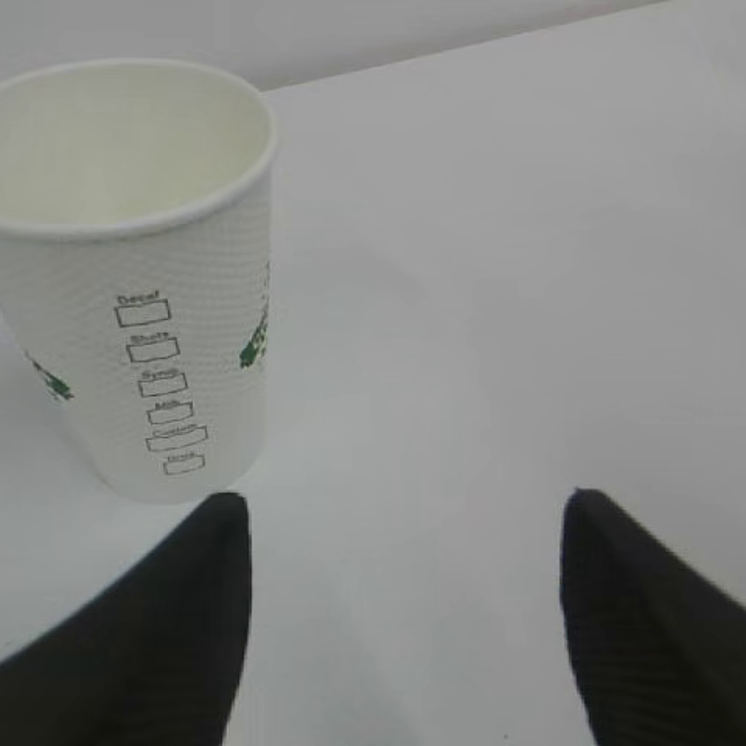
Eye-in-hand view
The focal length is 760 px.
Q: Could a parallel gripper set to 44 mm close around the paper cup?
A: No.
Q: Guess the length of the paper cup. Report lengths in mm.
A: About 120 mm.
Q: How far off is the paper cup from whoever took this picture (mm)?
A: About 176 mm.
